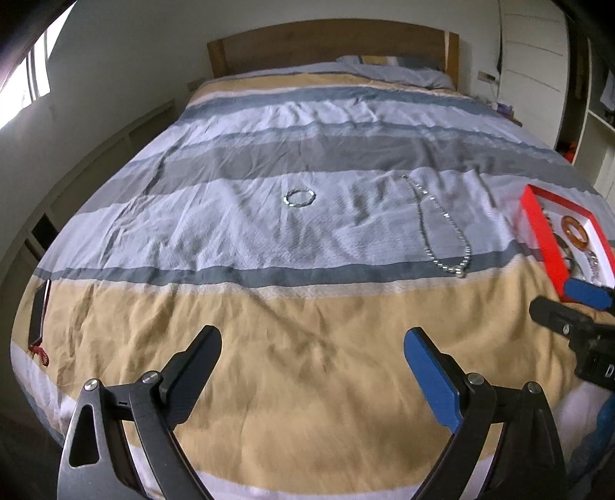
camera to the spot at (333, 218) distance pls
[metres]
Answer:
0.27 meters
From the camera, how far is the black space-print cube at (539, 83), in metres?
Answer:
no black space-print cube visible
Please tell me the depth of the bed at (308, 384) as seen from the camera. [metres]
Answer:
0.15 meters
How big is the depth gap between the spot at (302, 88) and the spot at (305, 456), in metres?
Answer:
0.82 meters
